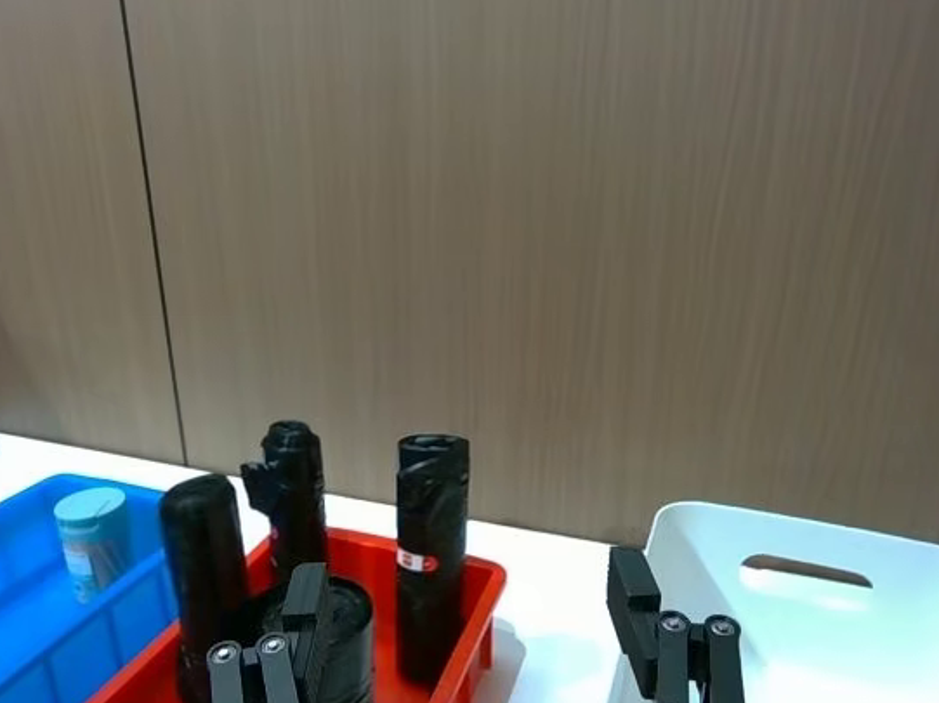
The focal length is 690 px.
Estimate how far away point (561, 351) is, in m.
0.577
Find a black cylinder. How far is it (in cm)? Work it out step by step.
Position in the image: (431, 492)
Edge pixels: (398, 560), (462, 560)
Size in pixels = 462 − 398 = 64 px
Actual size ≈ 4.1 cm
Distance from the camera = focal length × actual size ÷ size in pixels = 690 × 4.1 ÷ 64 = 44.2 cm
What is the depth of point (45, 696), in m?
0.389
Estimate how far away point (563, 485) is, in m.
0.615
